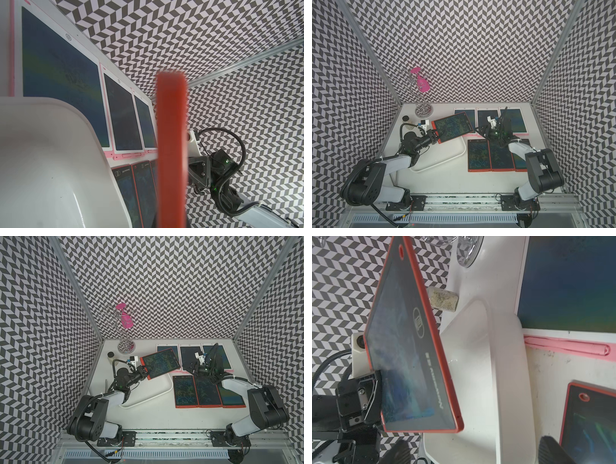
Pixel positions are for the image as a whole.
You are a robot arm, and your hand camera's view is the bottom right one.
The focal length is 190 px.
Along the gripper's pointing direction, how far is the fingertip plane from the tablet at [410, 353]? Around 6.7 centimeters.
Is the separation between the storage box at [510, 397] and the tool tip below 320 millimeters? Yes.
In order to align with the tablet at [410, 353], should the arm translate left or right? Left.
